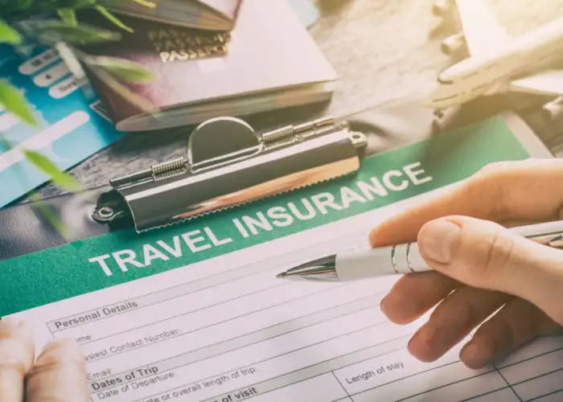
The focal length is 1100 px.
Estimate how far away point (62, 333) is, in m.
0.411
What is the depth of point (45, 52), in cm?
50.2
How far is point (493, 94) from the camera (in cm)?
49.5
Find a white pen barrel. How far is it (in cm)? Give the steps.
Position in the image: (380, 262)
Endpoints: (336, 266), (421, 258)
Apparent span = √((421 - 336)² + (266 - 258)²) = 85 px
Actual span ≈ 3.2 cm
Depth = focal length × actual span / apparent span = 1100 × 3.2 / 85 = 41.4 cm
